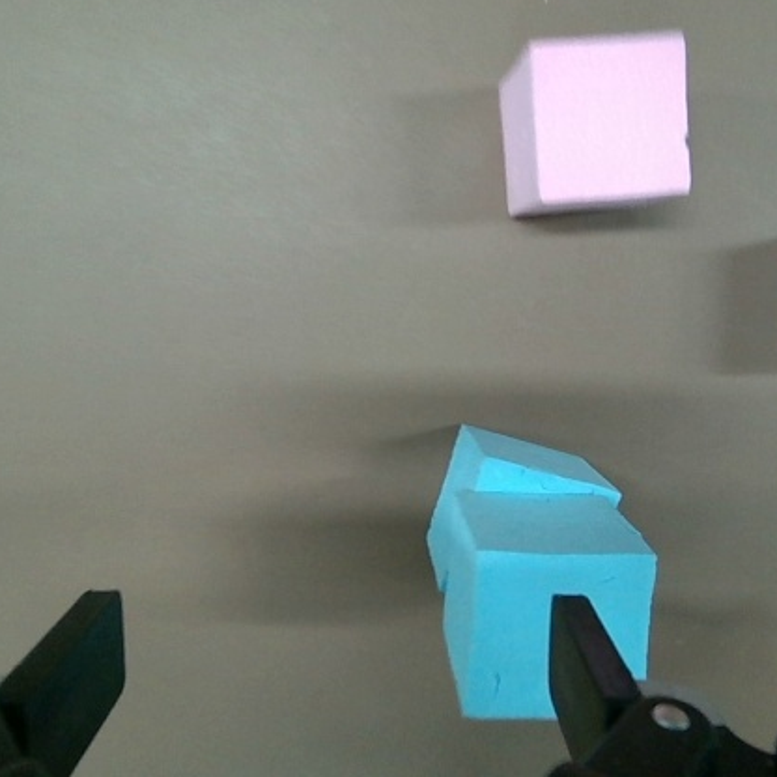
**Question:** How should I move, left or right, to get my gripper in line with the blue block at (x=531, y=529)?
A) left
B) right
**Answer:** B) right

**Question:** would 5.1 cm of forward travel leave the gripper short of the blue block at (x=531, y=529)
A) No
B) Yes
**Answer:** B) Yes

